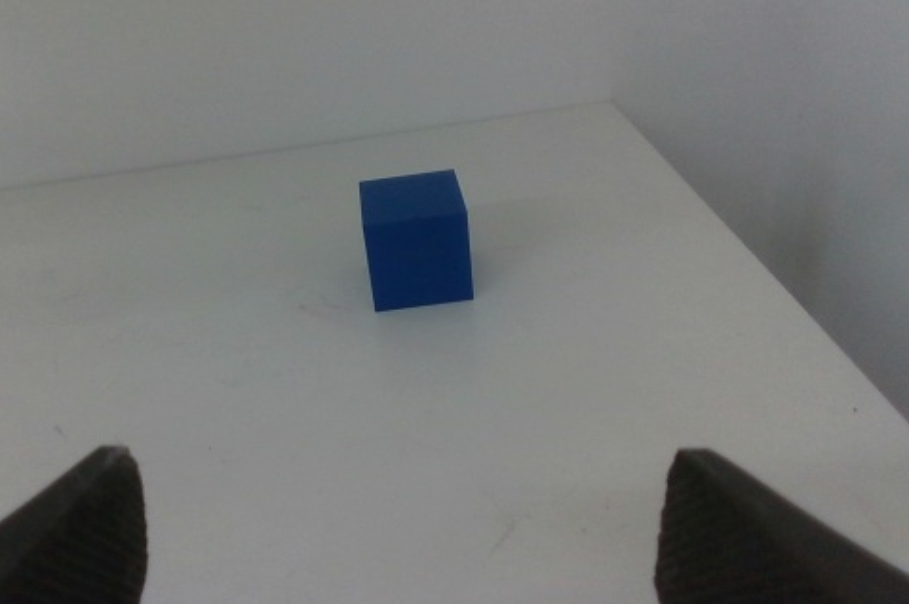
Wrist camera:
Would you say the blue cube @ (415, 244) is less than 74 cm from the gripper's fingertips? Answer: Yes.
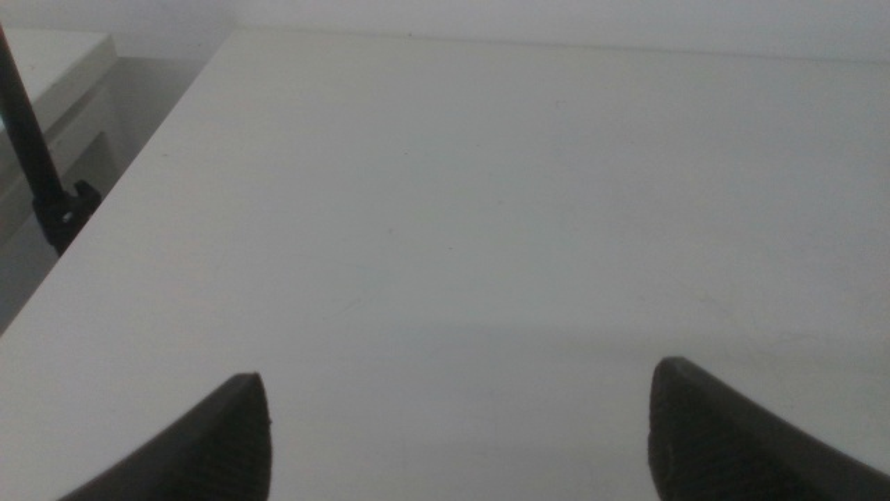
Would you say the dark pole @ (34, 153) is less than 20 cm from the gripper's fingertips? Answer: No.
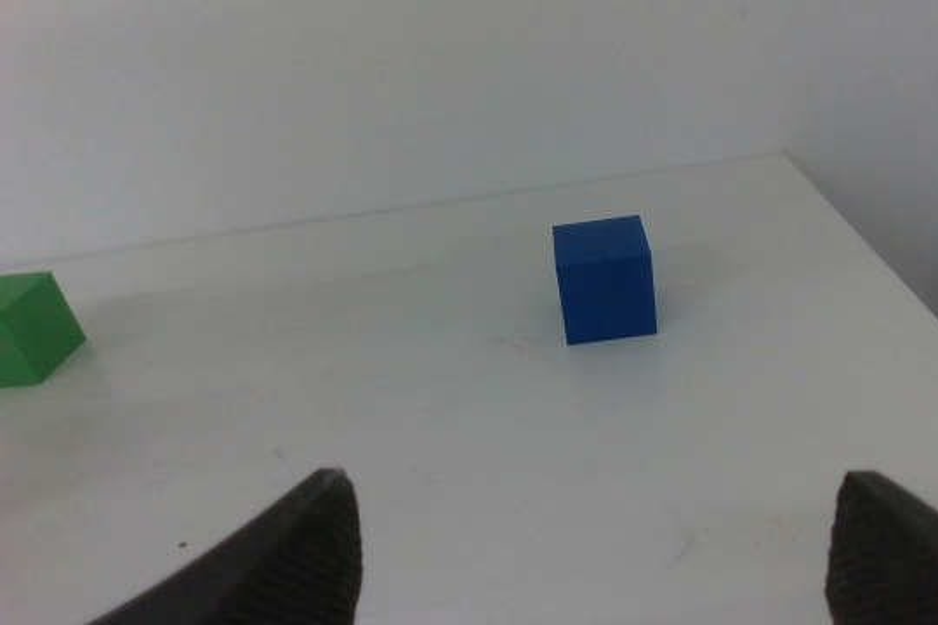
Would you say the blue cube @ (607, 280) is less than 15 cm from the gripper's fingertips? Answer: No.
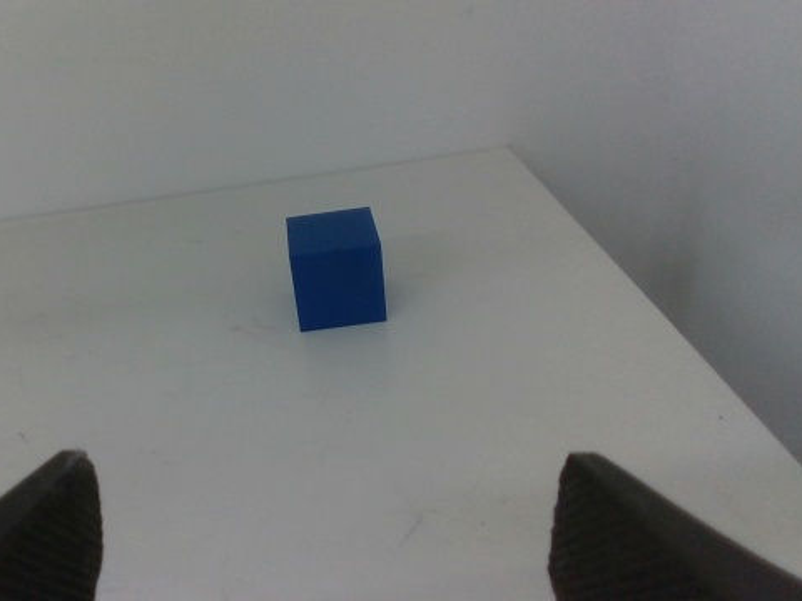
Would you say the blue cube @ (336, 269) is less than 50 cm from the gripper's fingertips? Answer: Yes.
